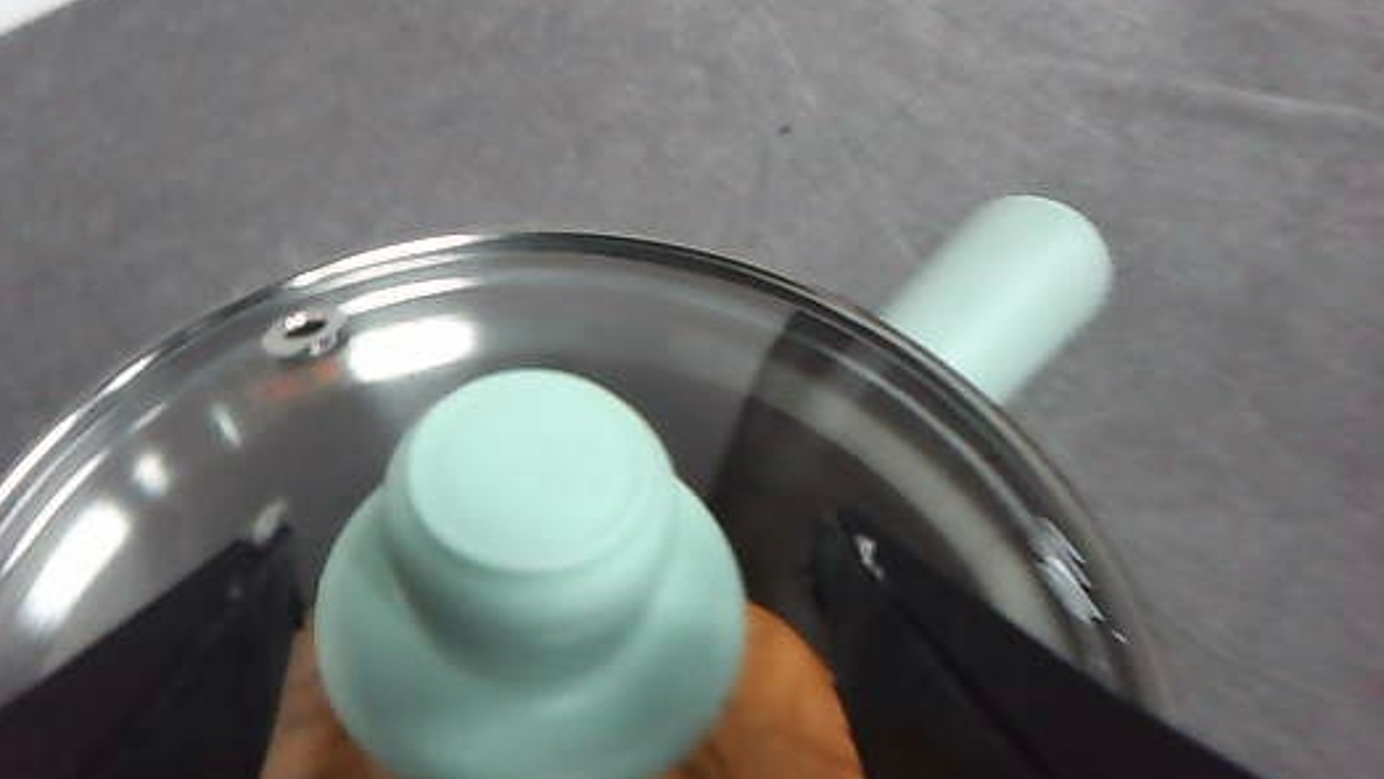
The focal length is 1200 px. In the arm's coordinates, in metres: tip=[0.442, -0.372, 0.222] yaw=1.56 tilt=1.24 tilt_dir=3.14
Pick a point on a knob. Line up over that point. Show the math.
Knob: at (529, 587)
Spot straight below the gripper: (570, 553)
Offset right in the image ≈ -0.004 m
Offset up in the image ≈ -0.006 m
Image right, in the arm's axes = (cos(yaw), sin(yaw)) = (cos(1.56), sin(1.56)) = (0.011, 1.000)
Image up, in the arm's axes = (-sin(yaw), cos(yaw)) = (-1.000, 0.011)
Move = offset right × image right + offset up × image up = -0.004 × (0.011, 1.000) + (-0.006) × (-1.000, 0.011) = (0.006, -0.004) m
Target = tip + move = (0.442, -0.372) + (0.006, -0.004) = (0.448, -0.376) m
Length of the move = √(0.006² + (-0.004)²) = 0.007 m
Already lined up (within 0.02 m)? 0.007 < 0.02, so yes
